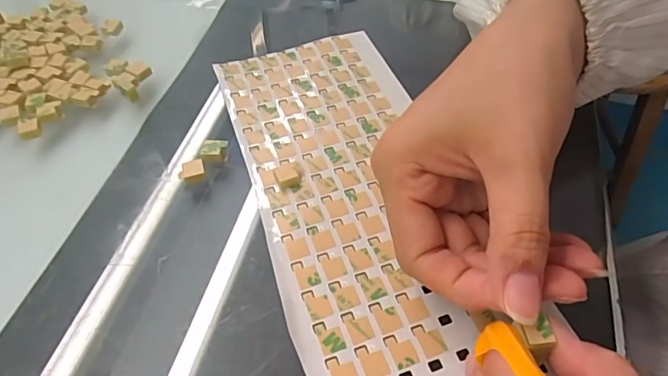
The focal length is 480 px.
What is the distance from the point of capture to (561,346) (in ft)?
0.504

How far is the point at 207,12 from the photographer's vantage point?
0.340 m

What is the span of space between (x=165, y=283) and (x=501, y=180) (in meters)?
0.893

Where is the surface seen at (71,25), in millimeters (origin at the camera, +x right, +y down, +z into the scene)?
(-169, -105, 309)

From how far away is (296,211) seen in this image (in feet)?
0.735

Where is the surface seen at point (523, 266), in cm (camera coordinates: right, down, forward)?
(6.0, 2.5, 15.3)

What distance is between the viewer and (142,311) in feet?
3.041

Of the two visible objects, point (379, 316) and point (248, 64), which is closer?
point (379, 316)

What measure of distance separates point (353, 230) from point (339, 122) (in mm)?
70

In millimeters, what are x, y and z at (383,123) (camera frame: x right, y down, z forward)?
(27, -35, 260)

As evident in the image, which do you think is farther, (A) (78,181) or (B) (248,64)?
(B) (248,64)

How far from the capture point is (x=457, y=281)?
0.551 ft

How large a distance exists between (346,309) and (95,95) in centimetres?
18.8

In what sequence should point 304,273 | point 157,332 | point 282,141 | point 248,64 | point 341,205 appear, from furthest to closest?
1. point 157,332
2. point 248,64
3. point 282,141
4. point 341,205
5. point 304,273

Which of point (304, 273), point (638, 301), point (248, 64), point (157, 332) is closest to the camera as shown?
point (304, 273)

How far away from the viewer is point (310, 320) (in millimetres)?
191

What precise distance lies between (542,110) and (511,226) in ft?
0.136

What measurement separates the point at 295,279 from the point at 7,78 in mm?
212

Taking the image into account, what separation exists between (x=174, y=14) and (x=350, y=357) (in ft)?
0.896

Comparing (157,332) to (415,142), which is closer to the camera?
(415,142)

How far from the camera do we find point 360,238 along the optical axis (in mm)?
215

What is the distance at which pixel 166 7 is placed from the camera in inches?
13.51

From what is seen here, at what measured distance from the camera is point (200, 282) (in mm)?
972
